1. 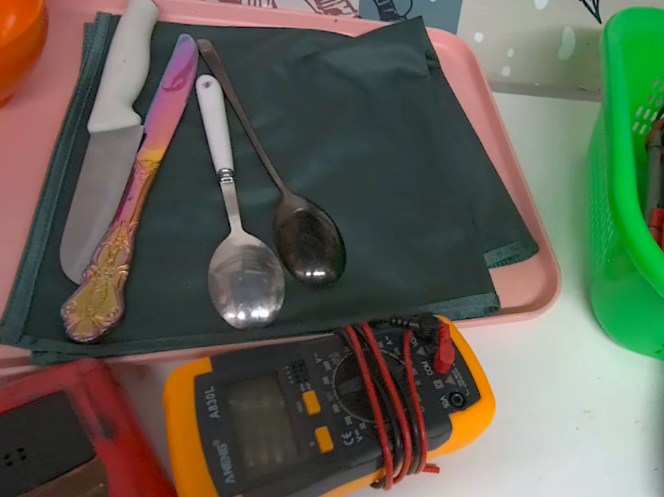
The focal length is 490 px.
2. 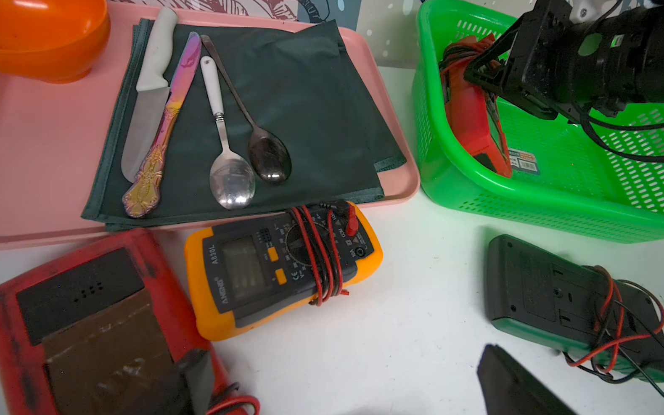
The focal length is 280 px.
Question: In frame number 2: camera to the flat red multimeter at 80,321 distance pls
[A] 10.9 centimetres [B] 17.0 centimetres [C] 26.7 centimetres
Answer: B

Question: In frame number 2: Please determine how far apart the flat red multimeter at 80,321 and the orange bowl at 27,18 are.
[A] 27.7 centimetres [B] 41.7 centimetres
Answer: A

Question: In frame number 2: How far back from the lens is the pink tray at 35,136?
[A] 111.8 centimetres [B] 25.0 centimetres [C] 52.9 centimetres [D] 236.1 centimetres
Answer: B

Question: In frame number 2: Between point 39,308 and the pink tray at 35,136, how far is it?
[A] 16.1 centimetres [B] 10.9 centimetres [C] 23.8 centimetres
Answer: A

